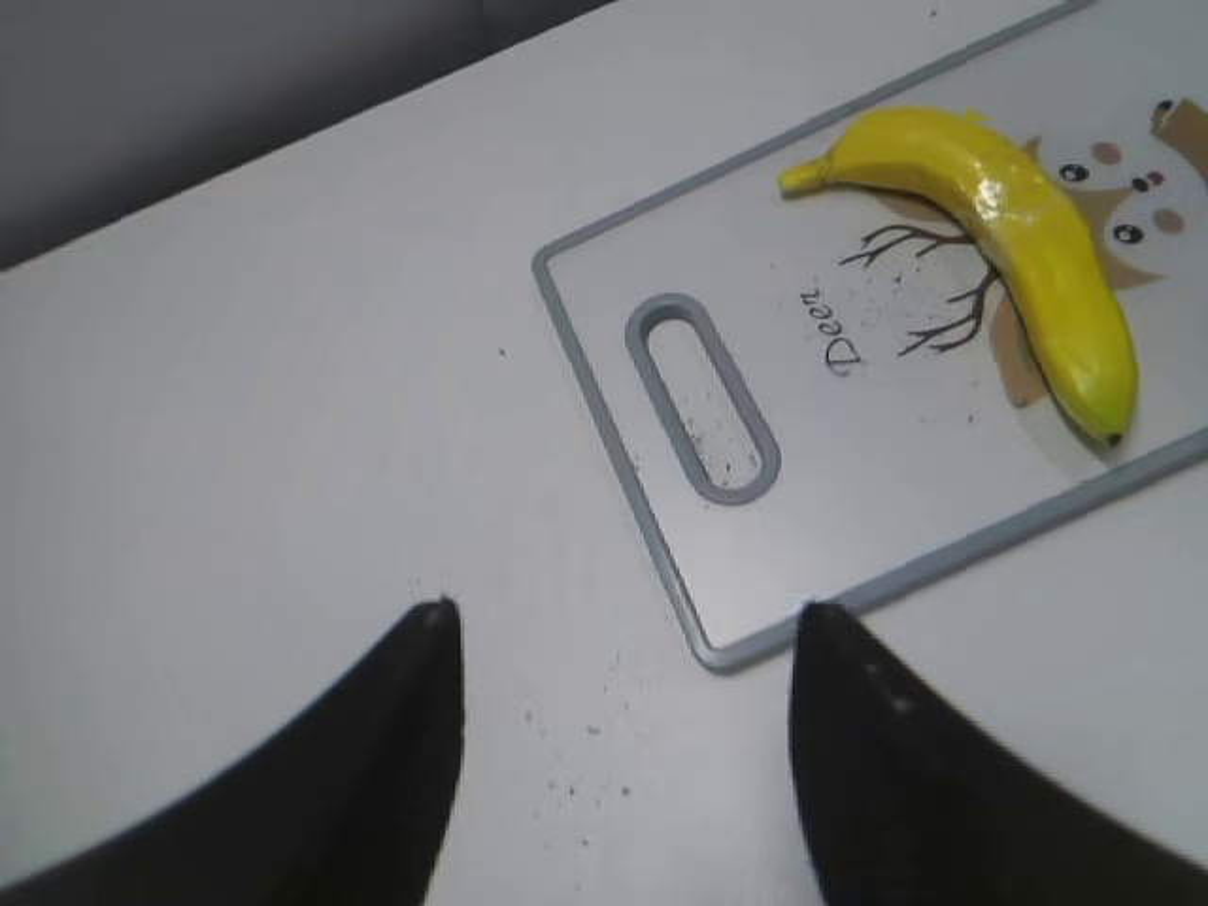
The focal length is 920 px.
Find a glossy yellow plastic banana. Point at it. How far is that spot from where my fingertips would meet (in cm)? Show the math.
Where the fingertips would meet: pixel (626, 675), depth ≈ 12.0 cm
Glossy yellow plastic banana: pixel (937, 155), depth ≈ 40.2 cm
Forward = object depth - fingertip depth = 40.2 - 12.0 = 28.2 cm
Right of the fingertips ≈ 13.9 cm
Down from the fingertips ≈ -14.8 cm
Distance = √(forward² + right² + down²) = √(28.2² + 13.9² + (-14.8)²) = 34.7 cm
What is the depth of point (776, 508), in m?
0.38
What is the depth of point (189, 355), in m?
0.50
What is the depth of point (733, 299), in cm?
43.0
